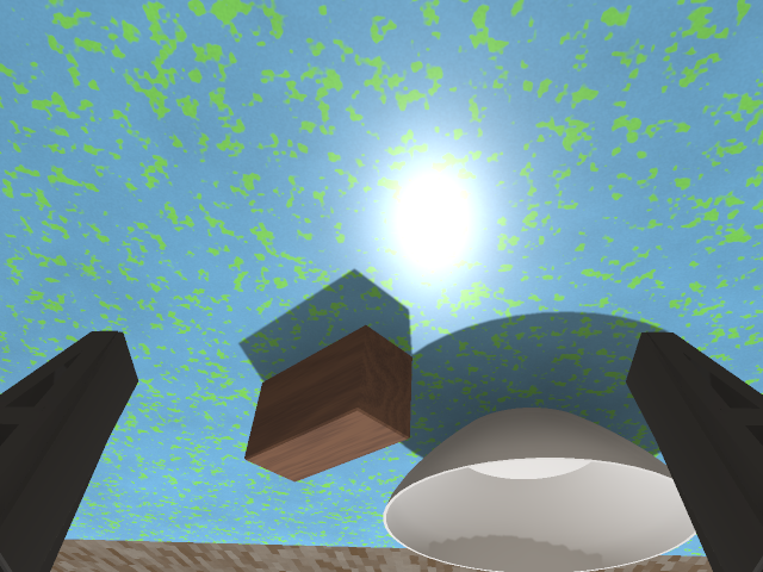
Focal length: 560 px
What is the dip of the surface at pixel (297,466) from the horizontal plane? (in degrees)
0
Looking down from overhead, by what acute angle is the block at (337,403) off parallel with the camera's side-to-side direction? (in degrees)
44
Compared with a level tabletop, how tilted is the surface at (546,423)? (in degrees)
47
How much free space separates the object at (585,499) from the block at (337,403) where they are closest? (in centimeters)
2.1
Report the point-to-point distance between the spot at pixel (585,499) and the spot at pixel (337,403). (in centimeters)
15.4
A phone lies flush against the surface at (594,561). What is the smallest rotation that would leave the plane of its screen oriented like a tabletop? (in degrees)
67
